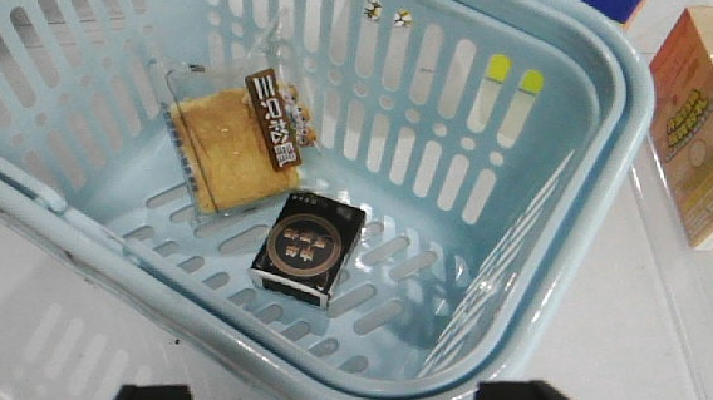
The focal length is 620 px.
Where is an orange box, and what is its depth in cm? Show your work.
Position in the image: (688, 129)
Edge pixels: (687, 9), (687, 233)
Span in the image = 233 - 9 = 224 px
True span ≈ 16.1 cm
Depth = focal length * true span / span in the image = 620 * 16.1 / 224 = 44.6 cm
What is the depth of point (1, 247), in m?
0.433
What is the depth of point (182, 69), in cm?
38.2
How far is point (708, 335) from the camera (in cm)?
41.8
